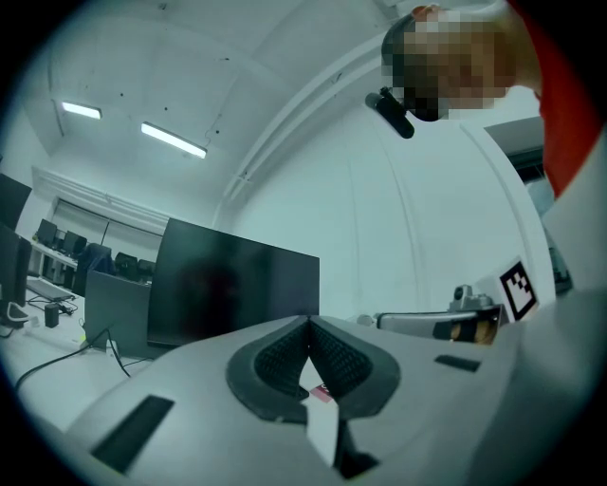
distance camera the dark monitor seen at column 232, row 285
41 centimeters
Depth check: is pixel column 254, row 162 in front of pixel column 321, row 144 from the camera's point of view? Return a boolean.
False
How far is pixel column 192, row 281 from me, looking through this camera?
33 centimeters
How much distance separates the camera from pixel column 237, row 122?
181 centimeters
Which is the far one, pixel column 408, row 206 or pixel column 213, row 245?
Pixel column 408, row 206
